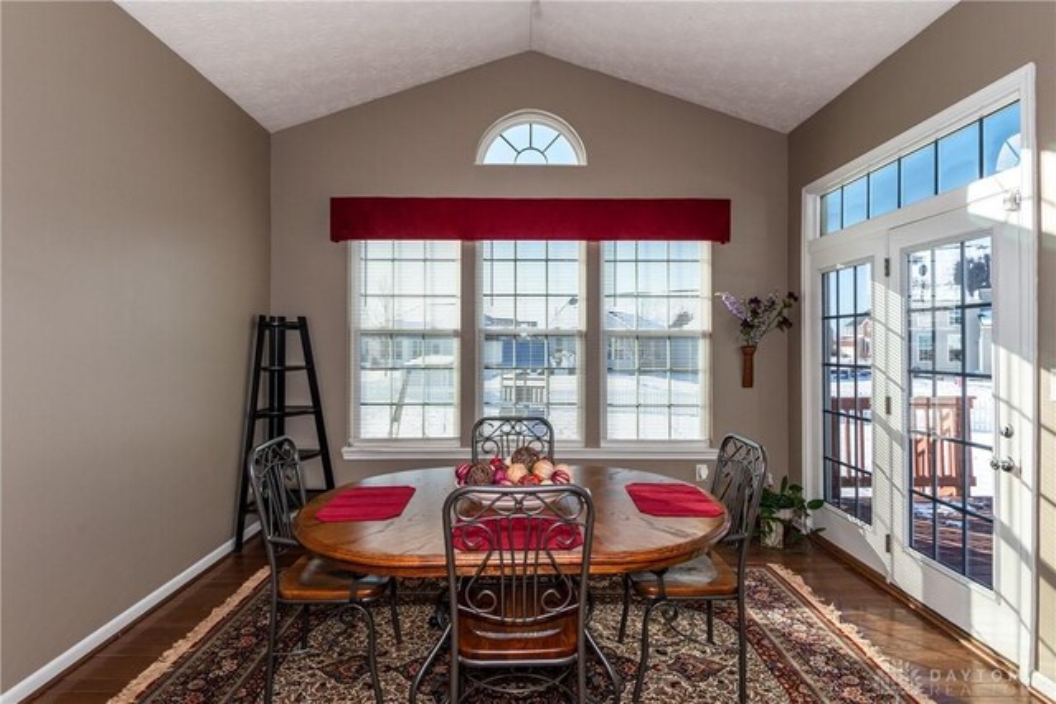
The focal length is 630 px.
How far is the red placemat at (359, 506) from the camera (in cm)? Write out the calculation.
Endpoints: (322, 504), (409, 502)
Physical span ≈ 33.1 cm
Span in the image = sqrt((409 - 322)^2 + (504 - 502)^2) = 87 px
Distance = focal length * physical span / span in the image = 630 * 33.1 / 87 = 239.7 cm
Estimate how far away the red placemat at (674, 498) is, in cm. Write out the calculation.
Endpoints: (632, 501), (719, 503)
Physical span ≈ 33.7 cm
Span in the image = sqrt((719 - 632)^2 + (503 - 501)^2) = 87 px
Distance = focal length * physical span / span in the image = 630 * 33.7 / 87 = 244.0 cm
